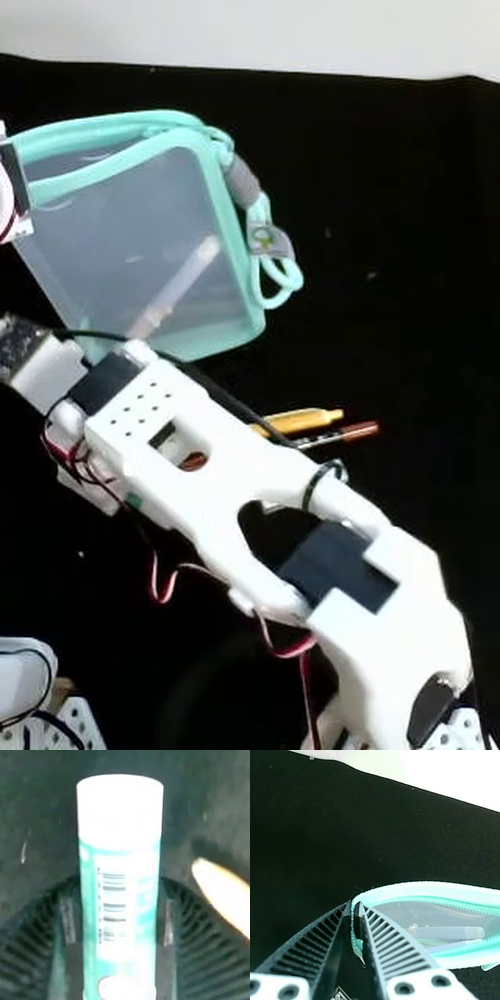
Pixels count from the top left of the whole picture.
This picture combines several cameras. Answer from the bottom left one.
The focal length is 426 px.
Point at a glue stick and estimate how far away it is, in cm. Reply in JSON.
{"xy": [118, 858], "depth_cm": 11.4}
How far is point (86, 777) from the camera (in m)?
0.127
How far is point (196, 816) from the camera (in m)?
0.132
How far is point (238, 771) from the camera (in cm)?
12.8
